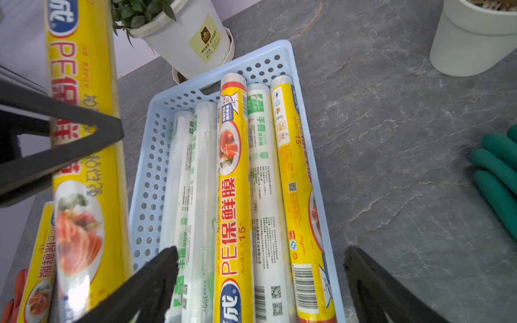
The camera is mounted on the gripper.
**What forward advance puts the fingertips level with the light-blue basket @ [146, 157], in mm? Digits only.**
190

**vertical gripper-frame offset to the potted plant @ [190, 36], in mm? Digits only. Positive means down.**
-124

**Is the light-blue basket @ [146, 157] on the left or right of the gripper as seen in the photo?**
left

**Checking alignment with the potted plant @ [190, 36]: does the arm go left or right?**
left

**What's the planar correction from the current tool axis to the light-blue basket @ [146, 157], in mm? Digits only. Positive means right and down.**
(-179, 37)

